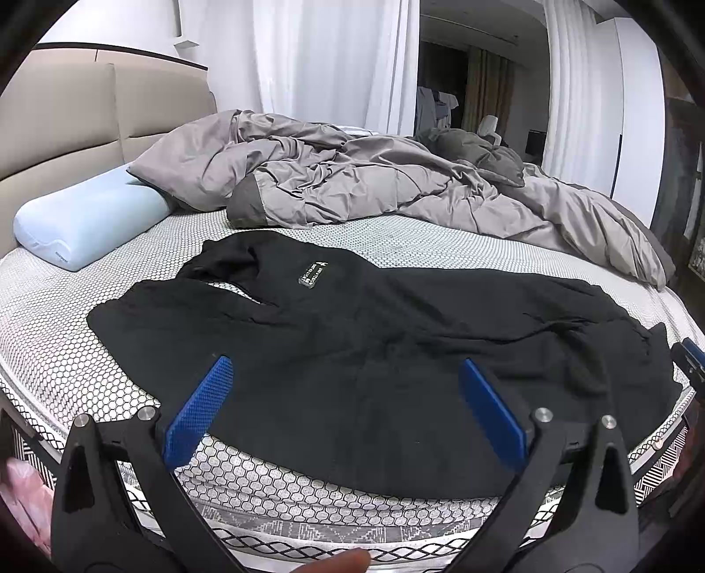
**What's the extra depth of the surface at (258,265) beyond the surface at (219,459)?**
Close to 273 mm.

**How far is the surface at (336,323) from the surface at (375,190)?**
Estimated: 593 mm.

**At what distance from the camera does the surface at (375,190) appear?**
Approximately 836 mm.

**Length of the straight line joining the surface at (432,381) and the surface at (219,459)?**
My estimate is 247 mm.

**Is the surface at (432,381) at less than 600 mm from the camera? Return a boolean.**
True

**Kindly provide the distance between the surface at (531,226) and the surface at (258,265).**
Close to 869 mm.

